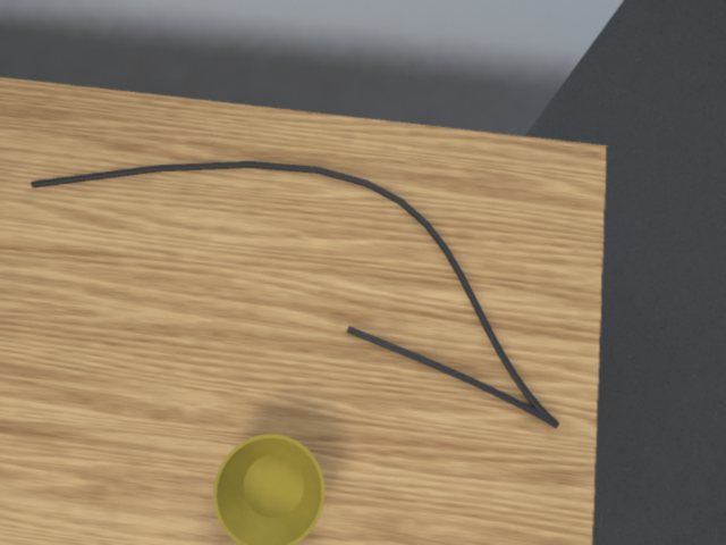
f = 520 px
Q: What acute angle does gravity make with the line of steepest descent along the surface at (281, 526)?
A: 38 degrees
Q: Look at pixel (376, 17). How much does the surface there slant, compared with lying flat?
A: 90 degrees
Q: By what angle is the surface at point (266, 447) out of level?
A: 53 degrees
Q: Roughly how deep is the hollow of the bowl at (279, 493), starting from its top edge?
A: 2.3 cm
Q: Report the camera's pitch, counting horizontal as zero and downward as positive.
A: 80 degrees
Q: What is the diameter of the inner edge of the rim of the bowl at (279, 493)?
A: 8.5 cm
